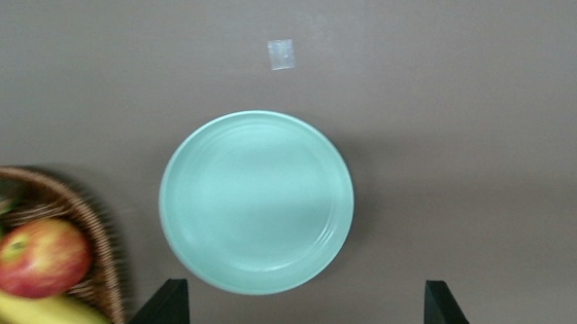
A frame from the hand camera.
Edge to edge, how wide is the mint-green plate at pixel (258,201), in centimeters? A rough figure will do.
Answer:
20 cm.
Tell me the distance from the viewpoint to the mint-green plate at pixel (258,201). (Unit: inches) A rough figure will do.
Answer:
17 in.
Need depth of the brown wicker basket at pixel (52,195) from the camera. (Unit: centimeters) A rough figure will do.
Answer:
40 cm.
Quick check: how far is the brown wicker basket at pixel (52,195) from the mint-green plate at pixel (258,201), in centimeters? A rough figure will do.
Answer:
21 cm.
